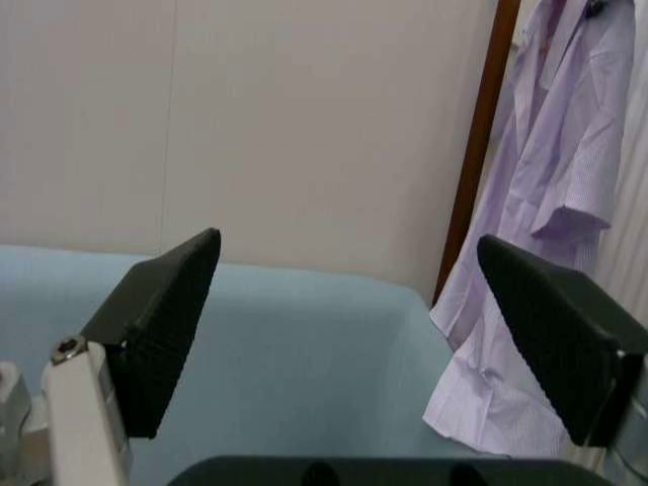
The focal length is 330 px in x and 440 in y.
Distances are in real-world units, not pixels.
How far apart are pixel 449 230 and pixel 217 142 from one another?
63.7 cm

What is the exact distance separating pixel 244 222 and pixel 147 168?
223 millimetres

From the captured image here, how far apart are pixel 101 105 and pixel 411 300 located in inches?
30.80

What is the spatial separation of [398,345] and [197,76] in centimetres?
66.3

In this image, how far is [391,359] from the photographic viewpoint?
840 mm

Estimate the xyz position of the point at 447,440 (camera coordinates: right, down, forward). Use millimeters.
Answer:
(268, 310, 691)

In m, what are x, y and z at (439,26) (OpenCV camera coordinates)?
(0.312, -0.429, 0.850)

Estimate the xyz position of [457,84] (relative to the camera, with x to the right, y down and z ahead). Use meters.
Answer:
(0.382, -0.338, 0.910)

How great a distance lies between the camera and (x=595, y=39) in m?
0.582

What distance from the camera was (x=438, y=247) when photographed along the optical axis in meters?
1.018

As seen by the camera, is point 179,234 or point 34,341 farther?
point 179,234

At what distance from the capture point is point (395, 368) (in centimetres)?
83.7

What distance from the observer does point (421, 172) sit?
93.4cm

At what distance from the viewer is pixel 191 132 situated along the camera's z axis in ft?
2.303

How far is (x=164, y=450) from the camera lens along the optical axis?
2.184ft

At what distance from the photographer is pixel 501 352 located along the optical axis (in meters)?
0.679

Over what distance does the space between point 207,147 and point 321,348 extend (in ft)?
1.406

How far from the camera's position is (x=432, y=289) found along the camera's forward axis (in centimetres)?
104.6

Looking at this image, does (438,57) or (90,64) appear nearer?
(90,64)

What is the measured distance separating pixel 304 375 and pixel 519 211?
0.538 meters

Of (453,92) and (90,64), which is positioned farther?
(453,92)
